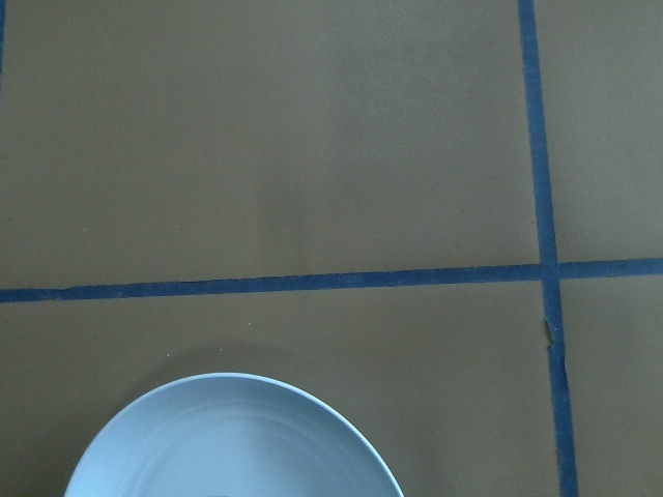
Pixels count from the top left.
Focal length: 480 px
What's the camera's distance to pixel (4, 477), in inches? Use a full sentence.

From the lens, pixel (4, 477) is about 13.5 inches away.

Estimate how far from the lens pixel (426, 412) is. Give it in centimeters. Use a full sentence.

Pixel (426, 412) appears at a camera distance of 30.0 centimeters.

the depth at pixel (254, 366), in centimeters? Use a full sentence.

The camera sees pixel (254, 366) at a depth of 32.1 centimeters.

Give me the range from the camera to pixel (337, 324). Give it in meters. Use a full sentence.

The camera is separated from pixel (337, 324) by 0.315 meters.

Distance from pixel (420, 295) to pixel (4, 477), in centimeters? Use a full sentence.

Measured point to point, pixel (4, 477) and pixel (420, 295) are 32.4 centimeters apart.

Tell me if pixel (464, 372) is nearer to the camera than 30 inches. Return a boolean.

true

